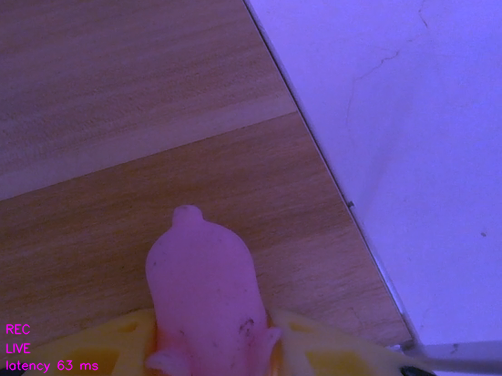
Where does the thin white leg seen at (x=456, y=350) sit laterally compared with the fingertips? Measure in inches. 6.4 inches right
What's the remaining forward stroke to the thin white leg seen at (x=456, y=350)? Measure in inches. 3.9 inches
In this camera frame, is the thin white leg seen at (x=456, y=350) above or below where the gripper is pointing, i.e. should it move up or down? Down
